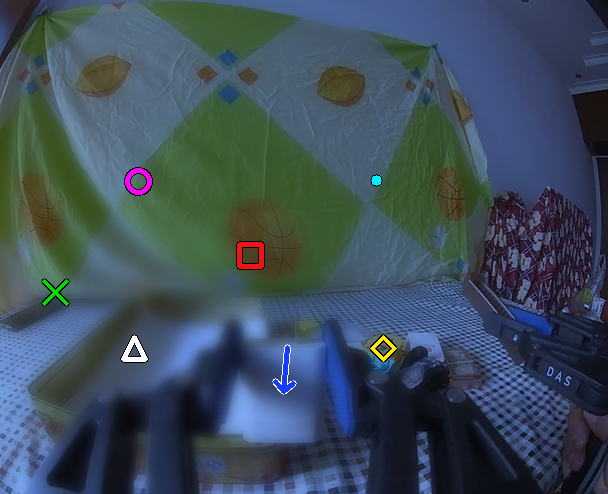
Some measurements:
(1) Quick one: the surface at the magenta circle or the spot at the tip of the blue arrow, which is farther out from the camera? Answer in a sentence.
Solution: The surface at the magenta circle sits farther back.
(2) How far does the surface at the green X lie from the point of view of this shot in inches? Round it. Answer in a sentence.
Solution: The camera is 15 inches from the surface at the green X.
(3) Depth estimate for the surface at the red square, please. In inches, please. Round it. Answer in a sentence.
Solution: Its depth is about 21 inches.
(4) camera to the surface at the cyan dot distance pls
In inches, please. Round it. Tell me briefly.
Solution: Approximately 24 inches.
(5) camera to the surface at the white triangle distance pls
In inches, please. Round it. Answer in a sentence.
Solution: Its depth is about 10 inches.
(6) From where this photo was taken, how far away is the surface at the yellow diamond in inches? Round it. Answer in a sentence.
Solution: It's about 11 inches away.
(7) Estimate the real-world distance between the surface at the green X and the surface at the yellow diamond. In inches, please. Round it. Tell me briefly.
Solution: Somewhere around 25 inches.
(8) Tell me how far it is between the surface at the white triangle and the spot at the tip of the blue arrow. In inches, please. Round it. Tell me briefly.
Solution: Best guess: 11 inches.
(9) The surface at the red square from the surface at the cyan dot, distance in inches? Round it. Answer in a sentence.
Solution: That's roughly 14 inches.
